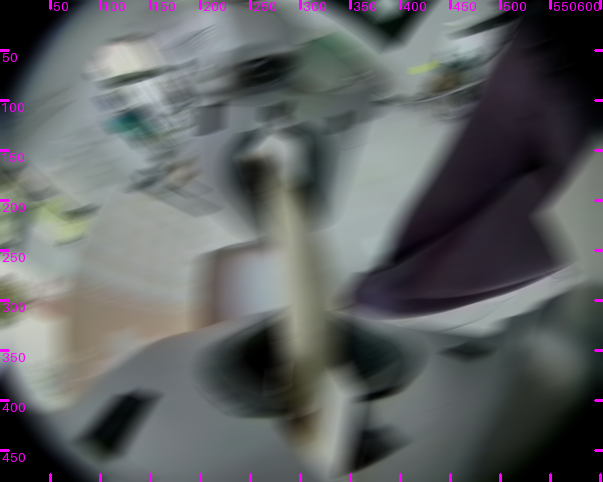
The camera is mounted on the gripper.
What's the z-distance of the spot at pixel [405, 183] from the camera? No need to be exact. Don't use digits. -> eighty-five centimetres
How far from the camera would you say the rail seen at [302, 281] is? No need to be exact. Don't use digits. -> nine centimetres
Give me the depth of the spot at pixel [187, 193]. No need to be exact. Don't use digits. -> one hundred thirty-three centimetres
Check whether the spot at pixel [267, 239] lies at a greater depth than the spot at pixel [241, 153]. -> yes
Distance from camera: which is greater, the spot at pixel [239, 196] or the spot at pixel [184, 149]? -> the spot at pixel [184, 149]
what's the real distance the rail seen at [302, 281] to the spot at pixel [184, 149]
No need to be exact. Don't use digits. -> three hundred forty-five centimetres
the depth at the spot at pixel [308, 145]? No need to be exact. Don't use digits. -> eight centimetres
